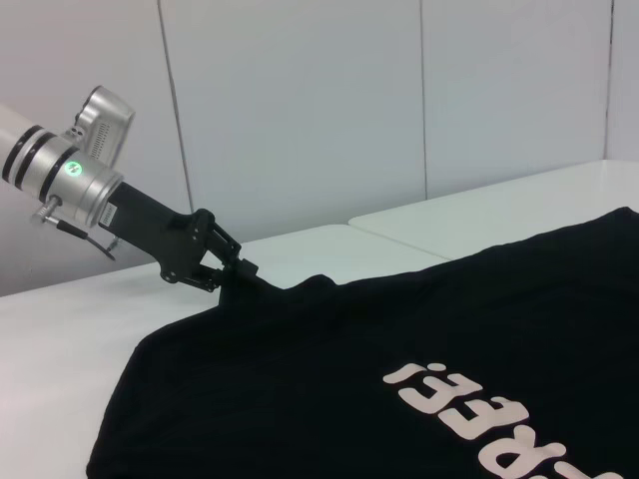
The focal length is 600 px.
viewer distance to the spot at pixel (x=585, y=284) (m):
0.588
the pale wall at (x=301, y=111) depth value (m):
0.889
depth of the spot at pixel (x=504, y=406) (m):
0.398
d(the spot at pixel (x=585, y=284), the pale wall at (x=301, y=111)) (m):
0.477
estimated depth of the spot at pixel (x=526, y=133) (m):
1.066
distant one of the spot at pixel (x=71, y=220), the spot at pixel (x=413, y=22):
spot at pixel (x=413, y=22)
